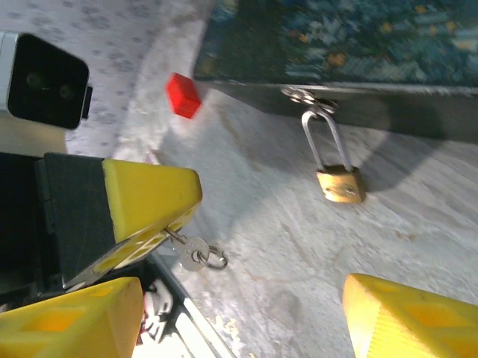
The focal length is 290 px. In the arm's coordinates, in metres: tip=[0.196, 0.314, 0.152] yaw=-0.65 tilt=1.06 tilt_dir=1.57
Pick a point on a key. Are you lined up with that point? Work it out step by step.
Key: pixel (196, 252)
Where the gripper would land if lowered straight down: (402, 280)
Gap right in the picture ~ -0.039 m
Gap up in the picture ~ 0.015 m
Picture right, in the arm's axes = (cos(yaw), sin(yaw)) = (cos(-0.65), sin(-0.65)) = (0.796, -0.605)
Picture up, in the arm's axes = (-sin(yaw), cos(yaw)) = (0.605, 0.796)
Move = gap right * picture right + gap up * picture up = -0.039 * (0.796, -0.605) + 0.015 * (0.605, 0.796) = (-0.022, 0.036) m
New position = tip + move = (0.196, 0.314) + (-0.022, 0.036) = (0.174, 0.350) m
Length of the move = sqrt((-0.022)**2 + 0.036**2) = 0.042 m
Lined up (within 0.02 m)? 0.042 >= 0.02, so no
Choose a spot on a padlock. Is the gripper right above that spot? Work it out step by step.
Padlock: pixel (339, 185)
Where the gripper would land if lowered straight down: (402, 280)
Gap right in the picture ~ -0.023 m
Gap up in the picture ~ 0.064 m
Picture right, in the arm's axes = (cos(yaw), sin(yaw)) = (cos(-0.65), sin(-0.65)) = (0.796, -0.605)
Picture up, in the arm's axes = (-sin(yaw), cos(yaw)) = (0.605, 0.796)
Move = gap right * picture right + gap up * picture up = -0.023 * (0.796, -0.605) + 0.064 * (0.605, 0.796) = (0.020, 0.065) m
New position = tip + move = (0.196, 0.314) + (0.020, 0.065) = (0.216, 0.379) m
Length of the move = sqrt(0.020**2 + 0.065**2) = 0.068 m
Lined up (within 0.02 m)? 0.068 >= 0.02, so no
